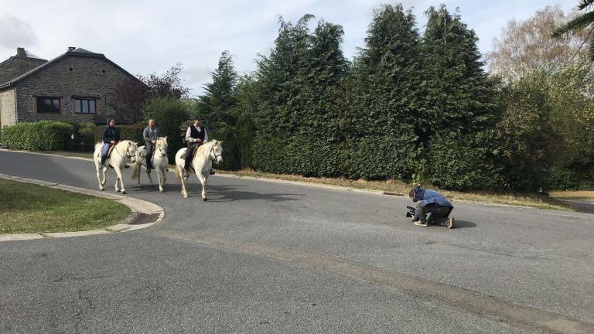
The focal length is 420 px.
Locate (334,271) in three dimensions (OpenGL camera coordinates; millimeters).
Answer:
(523, -1460, -5840)

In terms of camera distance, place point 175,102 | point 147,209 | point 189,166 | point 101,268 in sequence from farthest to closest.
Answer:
1. point 175,102
2. point 189,166
3. point 147,209
4. point 101,268

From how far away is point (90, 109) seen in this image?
141ft

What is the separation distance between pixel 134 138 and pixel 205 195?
18831mm

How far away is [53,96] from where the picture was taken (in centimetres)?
4106

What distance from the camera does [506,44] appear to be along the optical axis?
134 feet

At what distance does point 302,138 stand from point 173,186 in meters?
7.14

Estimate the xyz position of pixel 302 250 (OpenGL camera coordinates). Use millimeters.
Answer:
(97, -1386, -6988)

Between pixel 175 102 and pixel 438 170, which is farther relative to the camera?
pixel 175 102

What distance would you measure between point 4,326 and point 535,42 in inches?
1786

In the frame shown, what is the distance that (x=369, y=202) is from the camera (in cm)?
1267

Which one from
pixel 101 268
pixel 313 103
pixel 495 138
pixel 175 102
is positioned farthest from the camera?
pixel 175 102

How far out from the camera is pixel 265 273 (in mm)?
5691

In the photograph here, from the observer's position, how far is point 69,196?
11656 millimetres

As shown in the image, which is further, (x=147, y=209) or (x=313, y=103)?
(x=313, y=103)

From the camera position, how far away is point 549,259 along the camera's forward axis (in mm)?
6711

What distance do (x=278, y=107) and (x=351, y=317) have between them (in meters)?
17.0

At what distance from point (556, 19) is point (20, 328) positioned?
46.1 m

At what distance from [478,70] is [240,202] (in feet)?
35.4

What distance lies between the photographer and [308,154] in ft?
64.7

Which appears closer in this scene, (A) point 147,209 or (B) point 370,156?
(A) point 147,209

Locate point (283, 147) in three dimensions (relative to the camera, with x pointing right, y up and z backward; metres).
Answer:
(-0.67, 0.98, -20.77)

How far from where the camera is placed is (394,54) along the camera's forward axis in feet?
57.0
